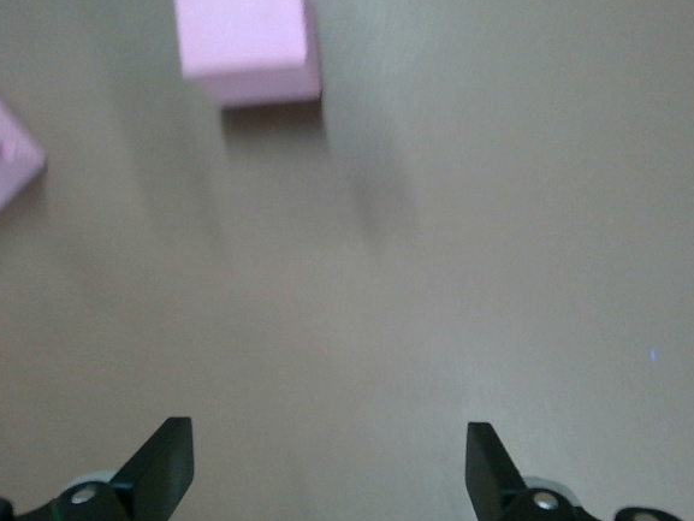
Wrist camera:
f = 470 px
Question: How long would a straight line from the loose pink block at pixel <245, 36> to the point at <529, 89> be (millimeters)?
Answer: Approx. 168 mm.

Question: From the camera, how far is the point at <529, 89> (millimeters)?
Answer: Approx. 281 mm.

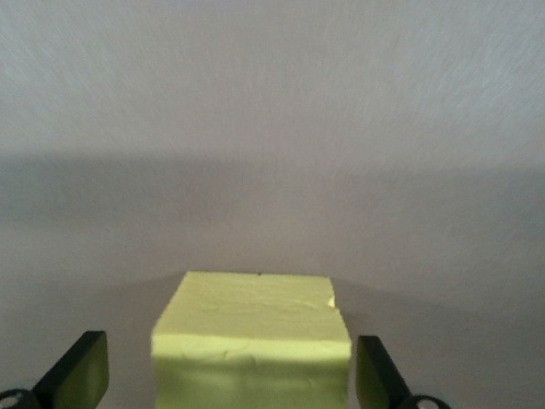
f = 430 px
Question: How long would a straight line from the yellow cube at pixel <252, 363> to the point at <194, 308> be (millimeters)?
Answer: Approx. 31 mm.

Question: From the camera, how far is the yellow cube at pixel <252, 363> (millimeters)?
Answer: Approx. 132 mm.

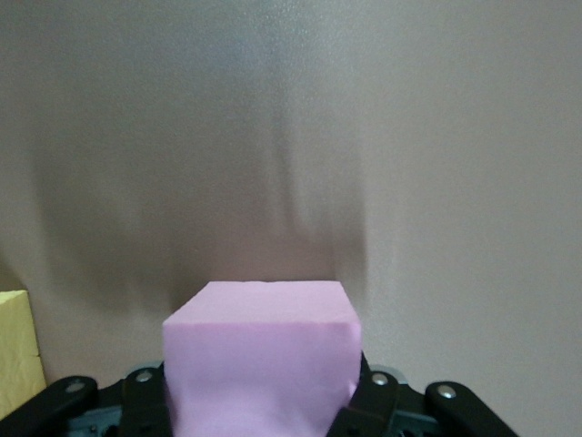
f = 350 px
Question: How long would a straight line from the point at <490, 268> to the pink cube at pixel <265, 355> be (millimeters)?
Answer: Approx. 131 mm.

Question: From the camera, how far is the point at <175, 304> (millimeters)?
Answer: Approx. 165 mm.

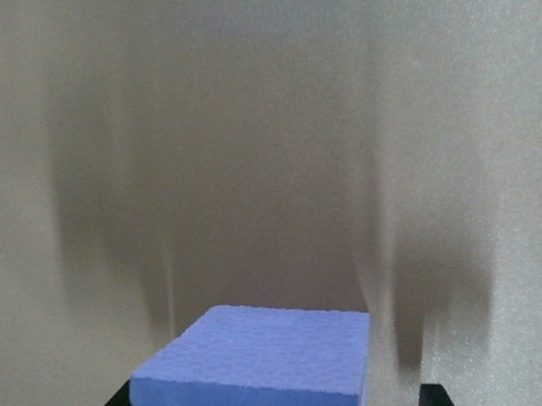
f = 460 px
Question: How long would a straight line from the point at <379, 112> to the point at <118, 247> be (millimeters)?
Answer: Approx. 108 mm.

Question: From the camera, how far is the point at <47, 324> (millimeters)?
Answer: Approx. 189 mm.

